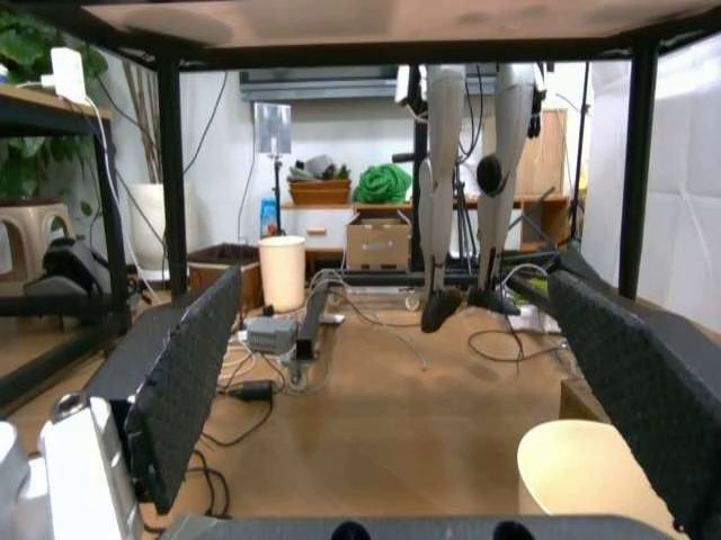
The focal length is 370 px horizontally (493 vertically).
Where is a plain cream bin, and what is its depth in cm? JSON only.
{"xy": [282, 252], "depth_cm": 181.1}
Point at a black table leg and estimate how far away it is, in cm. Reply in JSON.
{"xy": [644, 62], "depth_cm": 83.6}
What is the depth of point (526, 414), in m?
1.067
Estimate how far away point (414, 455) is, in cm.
92.5
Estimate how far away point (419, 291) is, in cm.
190.1
